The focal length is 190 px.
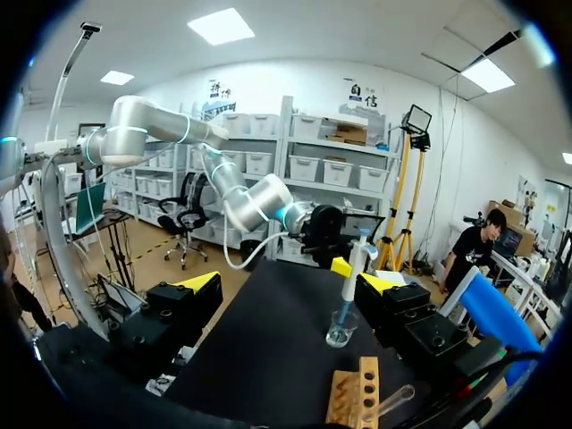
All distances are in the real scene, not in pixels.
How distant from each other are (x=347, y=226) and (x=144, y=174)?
10.803ft

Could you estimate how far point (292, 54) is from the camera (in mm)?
1884

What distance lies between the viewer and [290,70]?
2006 mm

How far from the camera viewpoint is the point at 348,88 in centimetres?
192.5

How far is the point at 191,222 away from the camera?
1706mm

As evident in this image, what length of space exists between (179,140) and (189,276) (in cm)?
153.5

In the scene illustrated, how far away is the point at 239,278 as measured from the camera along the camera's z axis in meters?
1.743

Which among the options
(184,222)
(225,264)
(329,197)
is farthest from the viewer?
(329,197)

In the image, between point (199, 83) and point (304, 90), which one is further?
point (199, 83)

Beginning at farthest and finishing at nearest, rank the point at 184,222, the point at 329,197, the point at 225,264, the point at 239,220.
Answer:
the point at 329,197 > the point at 225,264 > the point at 184,222 > the point at 239,220

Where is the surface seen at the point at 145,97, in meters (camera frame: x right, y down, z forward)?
(-3.002, -2.316, 2.519)

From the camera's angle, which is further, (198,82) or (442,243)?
(198,82)

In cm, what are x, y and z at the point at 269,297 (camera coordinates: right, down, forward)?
(-6.2, 27.0, 53.3)

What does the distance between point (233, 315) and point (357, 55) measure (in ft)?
8.809

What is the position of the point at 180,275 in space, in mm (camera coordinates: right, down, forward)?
(-1093, 662, 1569)

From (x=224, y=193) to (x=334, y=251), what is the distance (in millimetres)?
345

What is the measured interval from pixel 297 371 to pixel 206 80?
3.325m

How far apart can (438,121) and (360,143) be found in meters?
1.398

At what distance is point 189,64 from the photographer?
6.598 feet

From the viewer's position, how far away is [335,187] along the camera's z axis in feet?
5.746

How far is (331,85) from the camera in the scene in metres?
1.961

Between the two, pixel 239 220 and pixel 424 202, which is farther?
pixel 424 202

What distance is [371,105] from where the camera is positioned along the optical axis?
1921 millimetres
